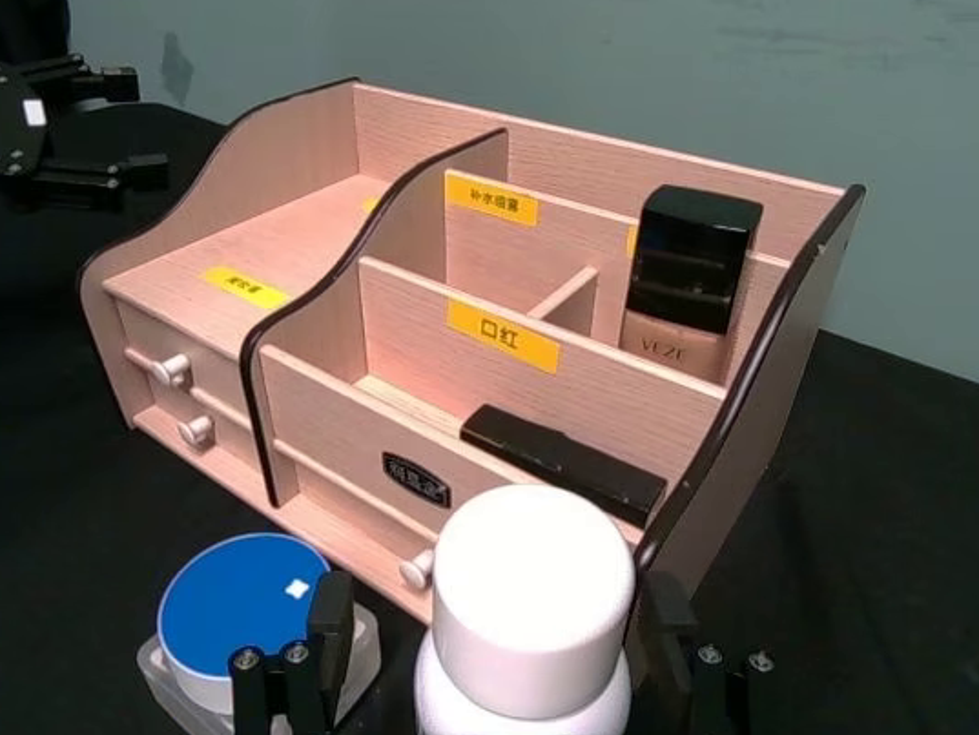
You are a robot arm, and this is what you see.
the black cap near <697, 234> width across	3.6 centimeters
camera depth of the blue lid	22.4 centimeters
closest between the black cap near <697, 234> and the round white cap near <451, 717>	the round white cap
